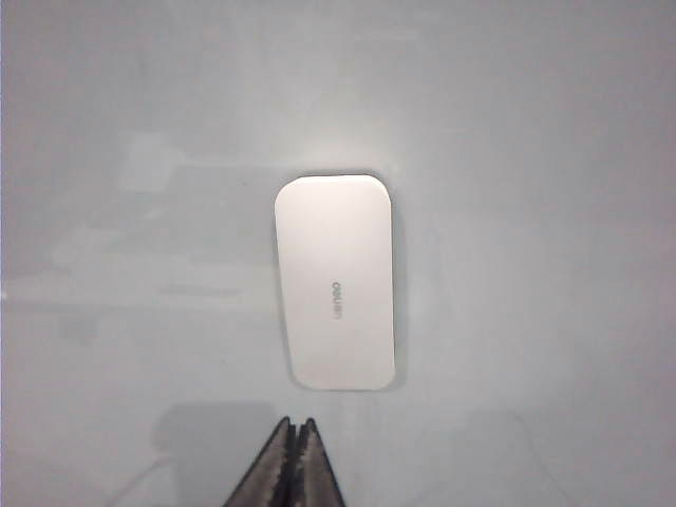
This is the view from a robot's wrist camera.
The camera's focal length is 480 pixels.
Width of the white whiteboard eraser greater than 5 inches?
=> no
